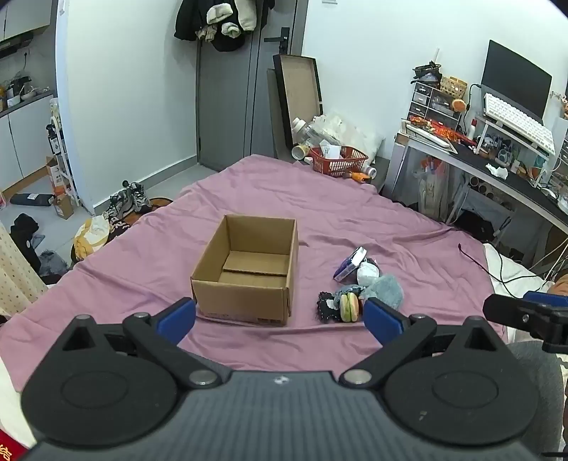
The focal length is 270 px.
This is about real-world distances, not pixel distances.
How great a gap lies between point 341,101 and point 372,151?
1.040ft

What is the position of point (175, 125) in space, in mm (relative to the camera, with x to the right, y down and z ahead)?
(-708, -753, 1575)

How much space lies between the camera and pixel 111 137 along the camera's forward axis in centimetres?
121.2

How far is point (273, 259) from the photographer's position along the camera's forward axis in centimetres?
56.2

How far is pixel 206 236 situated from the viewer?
1.994ft

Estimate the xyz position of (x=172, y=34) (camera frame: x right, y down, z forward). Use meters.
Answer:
(-0.654, -1.224, 1.148)

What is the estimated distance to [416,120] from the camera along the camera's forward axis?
0.84m

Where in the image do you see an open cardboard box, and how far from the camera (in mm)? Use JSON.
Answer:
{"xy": [248, 273], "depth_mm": 529}

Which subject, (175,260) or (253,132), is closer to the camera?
(175,260)

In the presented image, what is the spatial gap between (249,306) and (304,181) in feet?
1.75

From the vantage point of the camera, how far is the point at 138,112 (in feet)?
4.22

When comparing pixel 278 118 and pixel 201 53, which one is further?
pixel 201 53

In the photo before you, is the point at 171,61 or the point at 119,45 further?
the point at 171,61

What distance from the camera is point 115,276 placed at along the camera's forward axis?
0.47 metres

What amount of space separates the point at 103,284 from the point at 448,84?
1.28 meters

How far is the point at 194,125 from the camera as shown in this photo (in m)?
1.72

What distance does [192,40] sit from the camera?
4.233ft

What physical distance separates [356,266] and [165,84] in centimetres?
157.5
